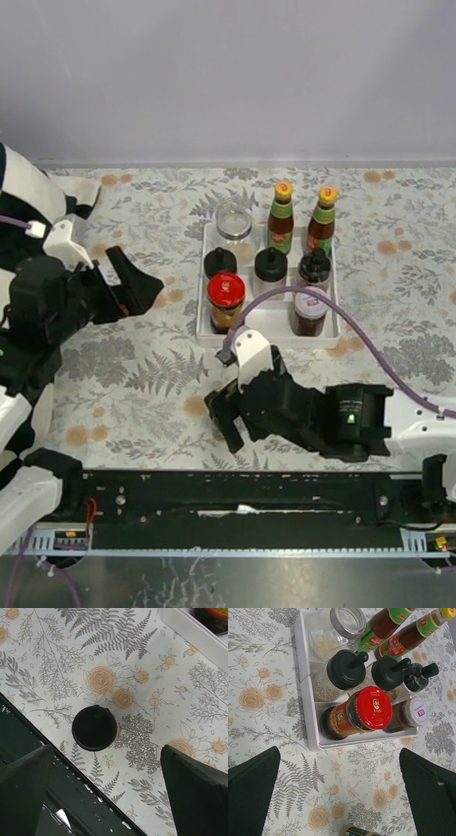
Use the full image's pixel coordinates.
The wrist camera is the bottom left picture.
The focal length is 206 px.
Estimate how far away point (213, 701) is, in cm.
27.2
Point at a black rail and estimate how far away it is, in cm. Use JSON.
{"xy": [8, 731], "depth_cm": 30.0}
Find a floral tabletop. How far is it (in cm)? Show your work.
Location: (46, 636)
Endpoints: (63, 753), (179, 634)
Size in pixels = √((179 - 63)² + (753 - 634)²) = 166 px
Real size ≈ 23.1 cm
Distance = focal length × real size / size in pixels = 206 × 23.1 / 166 = 28.7 cm
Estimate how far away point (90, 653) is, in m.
0.29
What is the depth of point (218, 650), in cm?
24.7
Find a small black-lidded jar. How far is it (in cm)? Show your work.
Location: (95, 728)
Endpoints: (73, 737), (115, 720)
Size in pixels = √((115 - 73)² + (737 - 720)²) = 45 px
Real size ≈ 4.1 cm
Distance = focal length × real size / size in pixels = 206 × 4.1 / 45 = 18.8 cm
